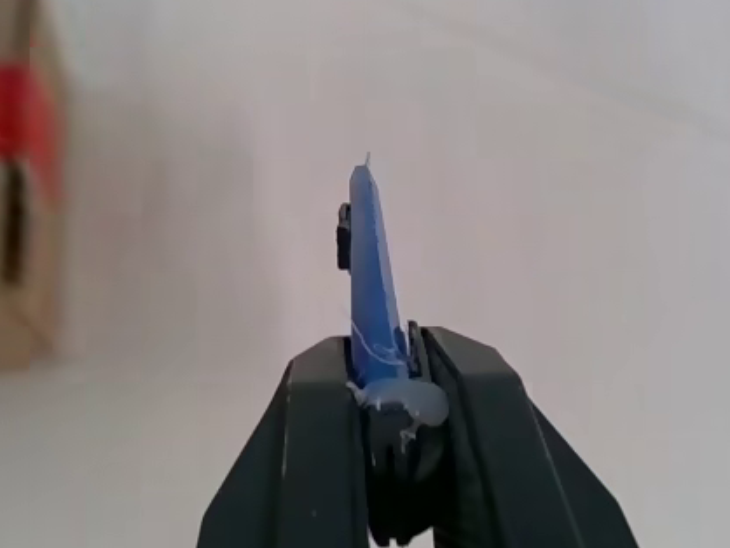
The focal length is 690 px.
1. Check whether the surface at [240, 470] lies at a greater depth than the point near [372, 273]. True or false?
False.
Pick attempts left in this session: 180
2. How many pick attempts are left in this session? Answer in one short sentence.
There are 180 pick attempts left.
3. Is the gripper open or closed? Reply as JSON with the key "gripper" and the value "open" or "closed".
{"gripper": "closed"}
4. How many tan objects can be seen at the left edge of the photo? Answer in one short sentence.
There is one tan object at the left edge.
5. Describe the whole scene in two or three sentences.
A dark gripper reaches up from the bottom of the view, with a narrow blue piece that tapers to a point between its fingers. Behind it is a plain, pale surface. A blurry tan object with a red patch is partly visible at the left edge.
